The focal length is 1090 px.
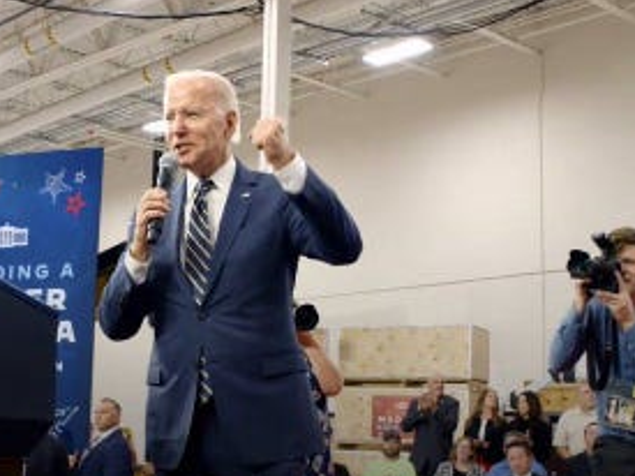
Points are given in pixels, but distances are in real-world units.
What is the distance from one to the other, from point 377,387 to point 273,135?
11052 mm

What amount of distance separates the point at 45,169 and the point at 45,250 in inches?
16.2

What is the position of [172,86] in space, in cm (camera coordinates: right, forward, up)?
(-29, 218, 30)

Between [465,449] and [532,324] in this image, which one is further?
[532,324]

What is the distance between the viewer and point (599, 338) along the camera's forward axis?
132 inches

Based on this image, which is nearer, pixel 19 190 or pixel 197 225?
pixel 197 225

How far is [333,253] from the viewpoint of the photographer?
206 centimetres

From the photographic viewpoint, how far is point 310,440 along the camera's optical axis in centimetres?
200

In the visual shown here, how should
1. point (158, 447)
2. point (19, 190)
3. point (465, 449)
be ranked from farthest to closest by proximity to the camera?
point (465, 449) → point (19, 190) → point (158, 447)

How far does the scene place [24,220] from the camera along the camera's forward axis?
5379 mm

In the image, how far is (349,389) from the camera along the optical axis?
1298 cm

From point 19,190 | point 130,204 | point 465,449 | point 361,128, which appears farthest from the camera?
point 130,204

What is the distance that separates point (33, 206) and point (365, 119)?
9638mm

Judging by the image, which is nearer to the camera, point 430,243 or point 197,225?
point 197,225

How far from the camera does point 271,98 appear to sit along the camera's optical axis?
9.35 meters

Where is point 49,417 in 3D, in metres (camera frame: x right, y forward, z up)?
(-0.58, 2.31, -0.39)

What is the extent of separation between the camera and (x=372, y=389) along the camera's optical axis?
1283cm

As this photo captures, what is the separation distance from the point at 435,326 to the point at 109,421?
6224 mm

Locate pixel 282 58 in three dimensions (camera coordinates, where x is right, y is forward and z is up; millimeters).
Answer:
(-305, 9529, 1546)

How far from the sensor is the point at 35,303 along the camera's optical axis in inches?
90.4

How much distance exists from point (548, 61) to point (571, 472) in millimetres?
5318

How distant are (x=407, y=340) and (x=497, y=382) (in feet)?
3.59

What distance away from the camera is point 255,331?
2.01 m
